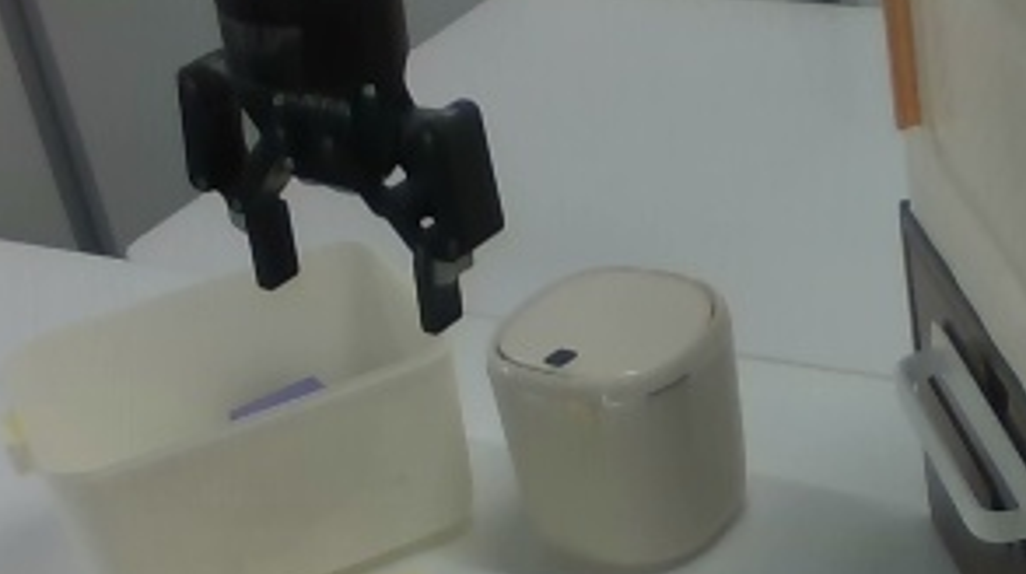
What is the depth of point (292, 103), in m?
0.884
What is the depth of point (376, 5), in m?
0.845
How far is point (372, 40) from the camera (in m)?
0.849
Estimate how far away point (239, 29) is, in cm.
84.1
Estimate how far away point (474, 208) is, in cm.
88.8
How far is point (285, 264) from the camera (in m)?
0.959
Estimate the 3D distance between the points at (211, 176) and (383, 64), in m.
0.119
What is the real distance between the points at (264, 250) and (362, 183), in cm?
8.8
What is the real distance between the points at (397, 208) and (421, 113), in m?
0.042
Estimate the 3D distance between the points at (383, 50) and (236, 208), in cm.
12.1
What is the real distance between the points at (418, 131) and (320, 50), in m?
0.049
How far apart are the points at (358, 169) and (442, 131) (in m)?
0.046
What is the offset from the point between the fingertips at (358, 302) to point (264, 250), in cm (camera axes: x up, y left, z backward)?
2.3, 4.2, -0.2
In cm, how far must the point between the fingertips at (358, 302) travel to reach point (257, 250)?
5.1
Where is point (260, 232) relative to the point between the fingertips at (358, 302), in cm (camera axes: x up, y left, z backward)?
3.1, 4.3, 0.3
